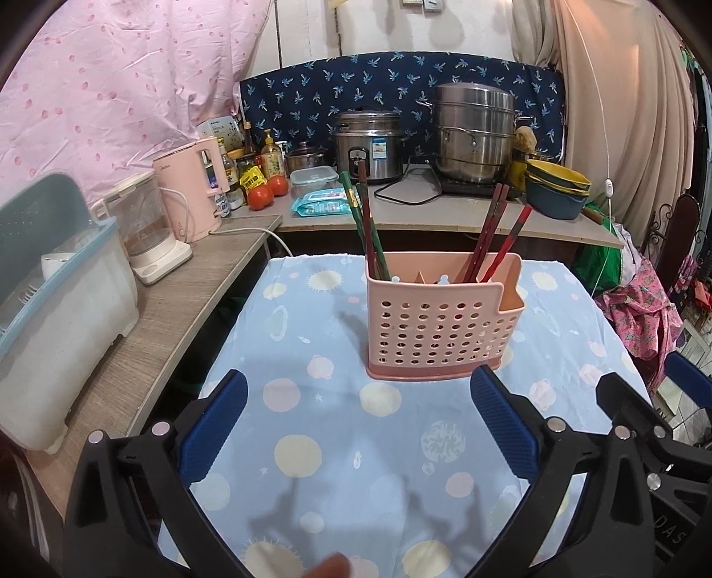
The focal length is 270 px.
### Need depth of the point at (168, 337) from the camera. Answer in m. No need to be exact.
Roughly 0.34 m.

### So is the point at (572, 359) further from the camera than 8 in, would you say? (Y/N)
Y.

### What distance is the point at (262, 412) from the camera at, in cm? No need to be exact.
Roughly 30 cm.

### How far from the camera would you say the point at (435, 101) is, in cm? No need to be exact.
Roughly 70 cm.

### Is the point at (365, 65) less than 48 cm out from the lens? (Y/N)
N.

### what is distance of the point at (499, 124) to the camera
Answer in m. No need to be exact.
Roughly 0.64 m.

